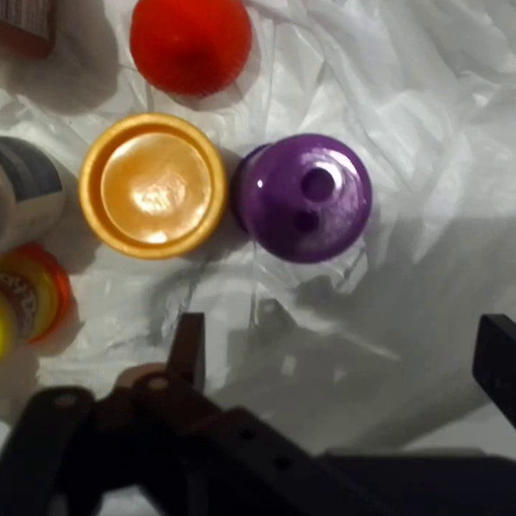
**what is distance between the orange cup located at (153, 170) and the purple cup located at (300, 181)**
about 5.0 cm

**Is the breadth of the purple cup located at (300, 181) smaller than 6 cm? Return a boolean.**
true

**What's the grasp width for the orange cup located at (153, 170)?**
about 5.0 cm

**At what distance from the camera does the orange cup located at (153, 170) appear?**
about 17.9 cm

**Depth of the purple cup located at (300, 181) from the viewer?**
about 17.6 cm

